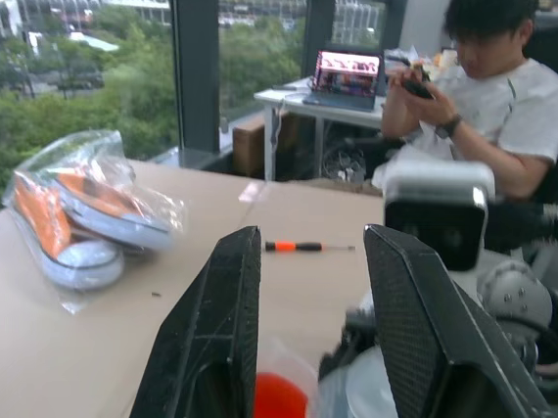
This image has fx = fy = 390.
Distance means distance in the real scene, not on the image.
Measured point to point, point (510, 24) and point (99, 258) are 99.4 cm apart.
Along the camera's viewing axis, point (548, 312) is 25.5 cm out.
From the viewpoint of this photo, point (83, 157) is 53.2 cm away.
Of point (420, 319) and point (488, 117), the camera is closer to point (420, 319).
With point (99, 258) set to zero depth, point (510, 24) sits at 45.6 cm.
